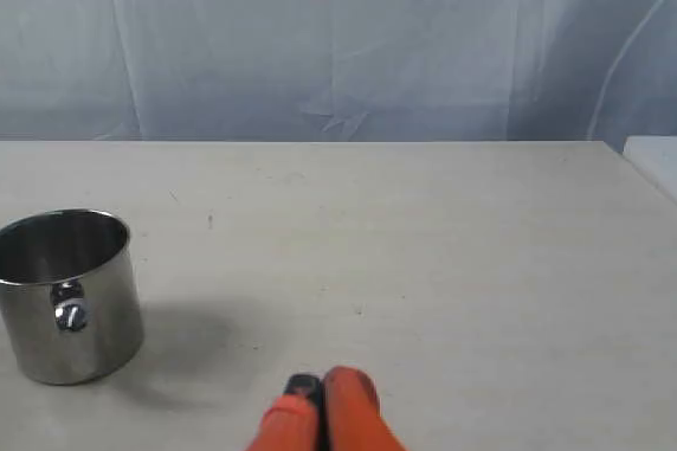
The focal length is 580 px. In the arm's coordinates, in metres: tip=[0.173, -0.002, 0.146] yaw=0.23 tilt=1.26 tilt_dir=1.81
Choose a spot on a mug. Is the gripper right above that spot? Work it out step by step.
Mug: at (60, 296)
Going straight down, the gripper lands: below the picture
Gap right in the picture ~ -0.143 m
Gap up in the picture ~ 0.161 m
Picture right, in the arm's axes = (cos(yaw), sin(yaw)) = (cos(0.23), sin(0.23)) = (0.974, 0.228)
Picture up, in the arm's axes = (-sin(yaw), cos(yaw)) = (-0.228, 0.974)
Move = gap right * picture right + gap up * picture up = -0.143 * (0.974, 0.228) + 0.161 * (-0.228, 0.974) = (-0.176, 0.124) m
Goal = tip + move = (0.173, -0.002) + (-0.176, 0.124) = (-0.003, 0.122) m
Distance to move = sqrt((-0.176)**2 + 0.124**2) = 0.215 m
Lined up (within 0.02 m)? 0.215 >= 0.02, so no
